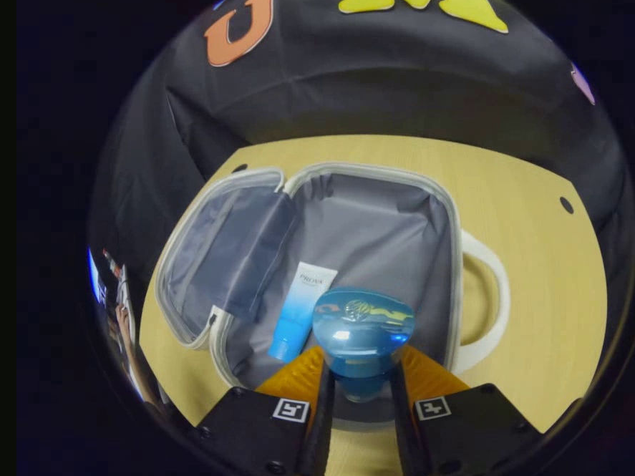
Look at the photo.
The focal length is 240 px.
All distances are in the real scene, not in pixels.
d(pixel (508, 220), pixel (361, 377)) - 0.37 meters
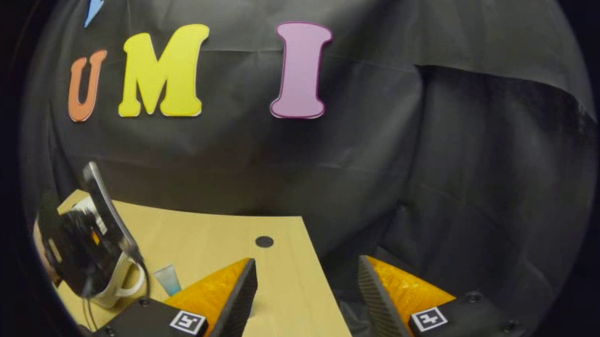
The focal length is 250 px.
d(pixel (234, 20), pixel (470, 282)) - 1.28 meters
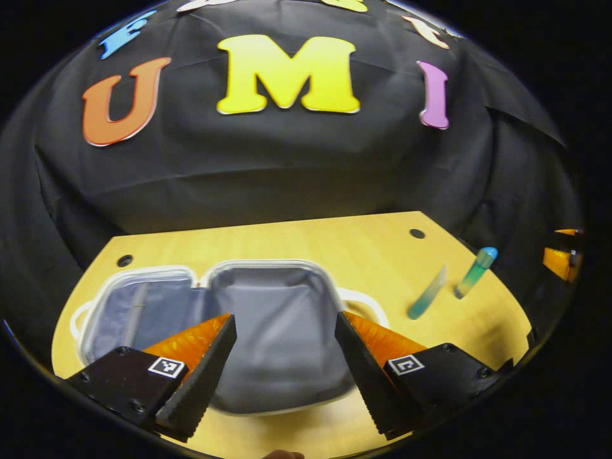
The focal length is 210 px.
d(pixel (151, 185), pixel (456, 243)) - 0.89 meters
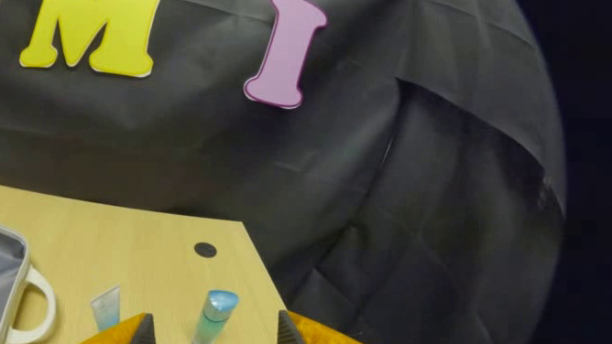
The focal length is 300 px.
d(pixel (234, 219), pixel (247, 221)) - 0.05 meters
